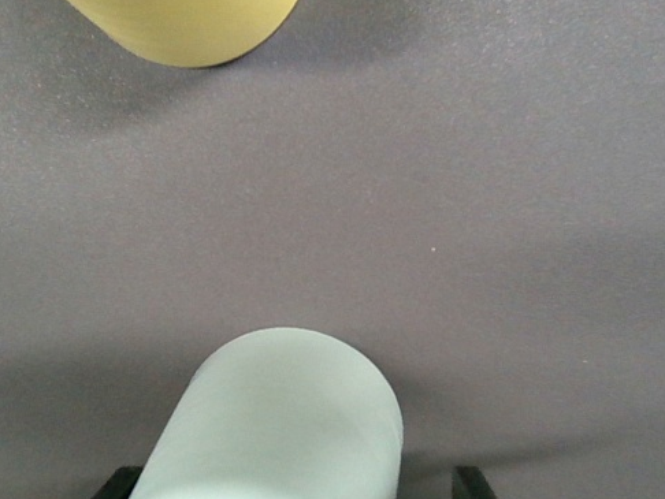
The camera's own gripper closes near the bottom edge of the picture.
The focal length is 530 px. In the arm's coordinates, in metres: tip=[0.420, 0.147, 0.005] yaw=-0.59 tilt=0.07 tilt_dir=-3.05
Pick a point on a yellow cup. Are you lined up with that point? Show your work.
Yellow cup: pixel (188, 18)
Spot straight below the gripper: (295, 461)
Error right in the picture ≈ -0.021 m
Error up in the picture ≈ 0.133 m
Picture right, in the arm's axes = (cos(yaw), sin(yaw)) = (cos(-0.59), sin(-0.59)) = (0.831, -0.556)
Picture up, in the arm's axes = (-sin(yaw), cos(yaw)) = (0.556, 0.831)
Move = error right × picture right + error up × picture up = -0.021 × (0.831, -0.556) + 0.133 × (0.556, 0.831) = (0.056, 0.122) m
Goal = tip + move = (0.420, 0.147) + (0.056, 0.122) = (0.476, 0.269) m
Distance to move = √(0.056² + 0.122²) = 0.134 m
Lined up (within 0.02 m)? 0.134 ≥ 0.02, so no
